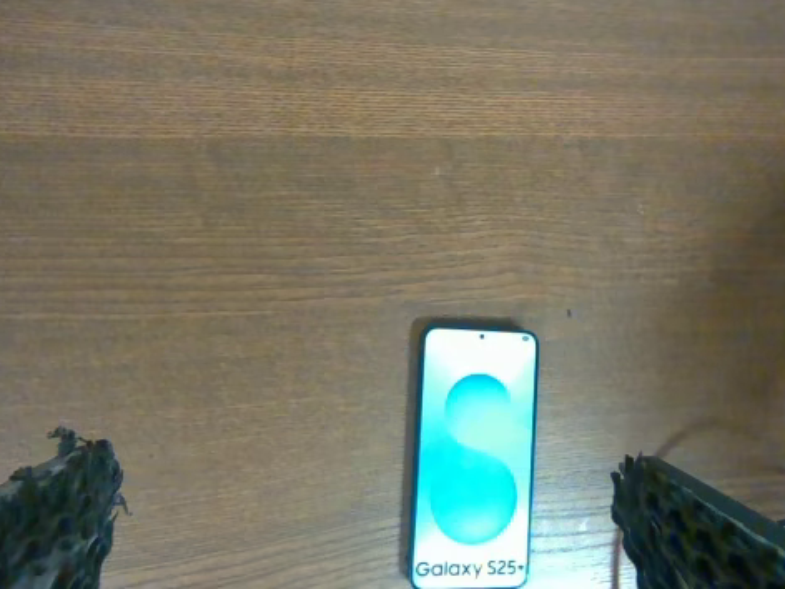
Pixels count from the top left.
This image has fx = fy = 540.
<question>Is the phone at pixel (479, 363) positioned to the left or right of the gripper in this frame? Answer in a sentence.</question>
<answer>Relative to my fingers, the phone is on my right.</answer>
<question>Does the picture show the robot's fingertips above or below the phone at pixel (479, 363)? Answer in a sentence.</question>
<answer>In the picture, the robot's fingertips are below the phone at pixel (479, 363).</answer>
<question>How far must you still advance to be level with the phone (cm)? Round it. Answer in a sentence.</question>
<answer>The approach-axis offset between the TCP and the phone is 21 centimetres.</answer>
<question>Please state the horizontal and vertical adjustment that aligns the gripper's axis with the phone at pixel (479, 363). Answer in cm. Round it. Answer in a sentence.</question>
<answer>The sideways and vertical offset from the gripper's axis to the phone at pixel (479, 363) is 6 centimetres right and 11 centimetres down.</answer>
